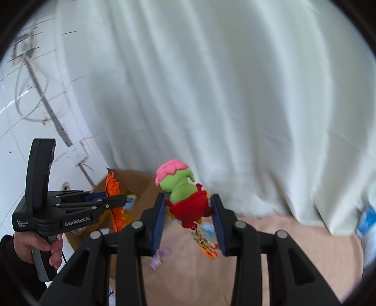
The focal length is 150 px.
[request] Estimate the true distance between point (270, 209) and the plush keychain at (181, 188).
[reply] approx. 16.4 in
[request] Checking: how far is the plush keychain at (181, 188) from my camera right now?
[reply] approx. 4.7 in
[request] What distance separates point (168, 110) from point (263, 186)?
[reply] approx. 12.7 in
